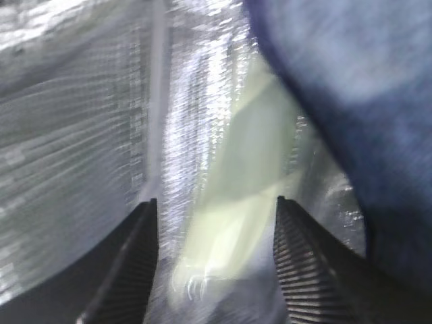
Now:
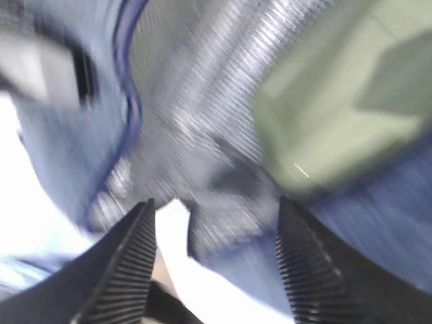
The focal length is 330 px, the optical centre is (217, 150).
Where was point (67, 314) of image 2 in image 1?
on the gripper
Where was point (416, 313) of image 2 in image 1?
on the gripper
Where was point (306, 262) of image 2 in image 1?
on the gripper
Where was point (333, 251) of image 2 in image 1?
on the gripper
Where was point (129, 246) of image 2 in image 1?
on the gripper
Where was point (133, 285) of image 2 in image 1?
on the gripper
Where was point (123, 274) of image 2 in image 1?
on the gripper
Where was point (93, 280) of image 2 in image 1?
on the gripper
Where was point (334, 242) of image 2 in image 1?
on the gripper
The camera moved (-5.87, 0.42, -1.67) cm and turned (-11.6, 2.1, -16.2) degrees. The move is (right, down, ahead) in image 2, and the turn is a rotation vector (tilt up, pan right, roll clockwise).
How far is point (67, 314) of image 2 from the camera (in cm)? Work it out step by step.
In image 1: it moves with the camera, so can't triangulate
Depth ~ 5.8 cm
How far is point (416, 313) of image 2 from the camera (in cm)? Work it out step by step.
In image 1: it moves with the camera, so can't triangulate
Depth ~ 5.7 cm
